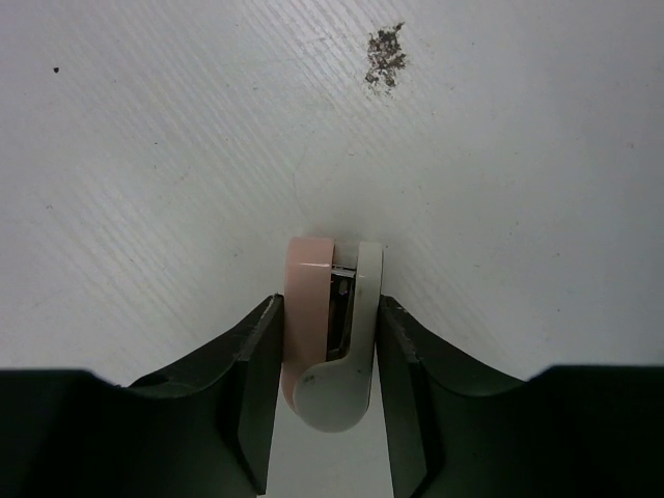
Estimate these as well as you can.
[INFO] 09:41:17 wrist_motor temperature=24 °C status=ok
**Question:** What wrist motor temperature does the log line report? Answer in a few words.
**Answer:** 24 °C

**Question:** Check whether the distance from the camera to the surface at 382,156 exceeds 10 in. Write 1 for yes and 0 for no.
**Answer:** 0

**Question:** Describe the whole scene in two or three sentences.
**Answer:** A black gripper holds a small object that is pinkish on one side and pale grey-white on the other, with a dark slot in the middle. Below it is a plain, light grey surface. A dark speckled smudge and a few small specks mark the surface.

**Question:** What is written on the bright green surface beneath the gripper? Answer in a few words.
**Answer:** The surface is plain pale grey, not green.

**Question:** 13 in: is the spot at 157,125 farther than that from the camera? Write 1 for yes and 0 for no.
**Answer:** 0

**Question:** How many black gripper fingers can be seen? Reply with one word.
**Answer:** Two

